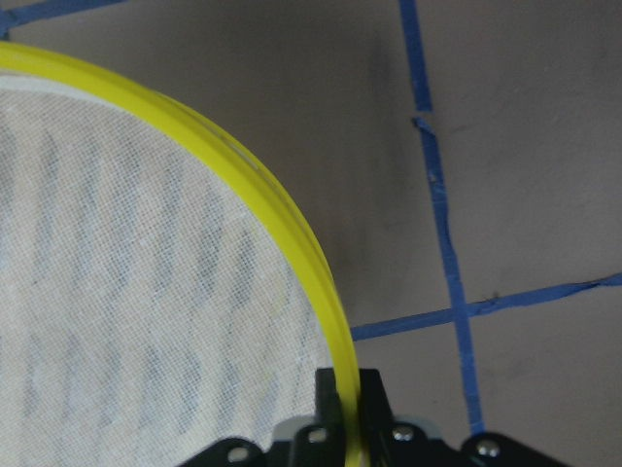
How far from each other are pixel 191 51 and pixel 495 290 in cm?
24.4

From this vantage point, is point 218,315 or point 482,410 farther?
point 482,410

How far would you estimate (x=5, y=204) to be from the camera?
0.157 metres

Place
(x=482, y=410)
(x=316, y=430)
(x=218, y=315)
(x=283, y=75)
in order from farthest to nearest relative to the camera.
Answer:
(x=482, y=410), (x=283, y=75), (x=218, y=315), (x=316, y=430)

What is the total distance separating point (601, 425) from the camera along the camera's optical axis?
31.9 centimetres

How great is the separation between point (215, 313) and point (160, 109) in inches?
3.02

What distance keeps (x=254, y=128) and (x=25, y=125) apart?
146mm

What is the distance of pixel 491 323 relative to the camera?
30.4 cm

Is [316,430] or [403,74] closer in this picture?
[316,430]

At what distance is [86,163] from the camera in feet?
0.500

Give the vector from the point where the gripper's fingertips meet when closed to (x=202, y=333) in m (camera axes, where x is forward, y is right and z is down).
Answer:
(0.005, -0.052, -0.021)

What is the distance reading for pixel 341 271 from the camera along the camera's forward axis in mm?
296

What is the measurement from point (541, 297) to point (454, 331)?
0.203ft

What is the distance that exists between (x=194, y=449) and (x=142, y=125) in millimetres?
119

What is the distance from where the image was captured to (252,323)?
0.164 m

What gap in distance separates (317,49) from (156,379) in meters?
0.203

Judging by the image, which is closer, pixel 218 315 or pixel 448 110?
pixel 218 315

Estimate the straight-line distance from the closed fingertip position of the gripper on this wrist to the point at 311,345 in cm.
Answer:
2.2

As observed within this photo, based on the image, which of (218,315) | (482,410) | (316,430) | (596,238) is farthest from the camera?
(482,410)

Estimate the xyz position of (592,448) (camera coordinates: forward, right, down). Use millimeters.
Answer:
(323, 201, 154)

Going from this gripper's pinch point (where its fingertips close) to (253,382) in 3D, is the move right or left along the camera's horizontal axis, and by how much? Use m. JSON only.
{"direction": "left", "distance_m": 0.034}

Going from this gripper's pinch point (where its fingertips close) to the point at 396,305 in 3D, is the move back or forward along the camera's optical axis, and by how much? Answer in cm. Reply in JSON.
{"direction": "forward", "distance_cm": 14.1}

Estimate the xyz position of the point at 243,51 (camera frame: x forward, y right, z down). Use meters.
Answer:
(0.270, -0.042, -0.109)

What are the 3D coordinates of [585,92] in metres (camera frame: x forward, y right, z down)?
(0.277, 0.168, -0.087)

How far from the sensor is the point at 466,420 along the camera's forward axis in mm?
317

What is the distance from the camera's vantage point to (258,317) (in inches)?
6.45

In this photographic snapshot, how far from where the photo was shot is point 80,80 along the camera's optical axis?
11.6 cm
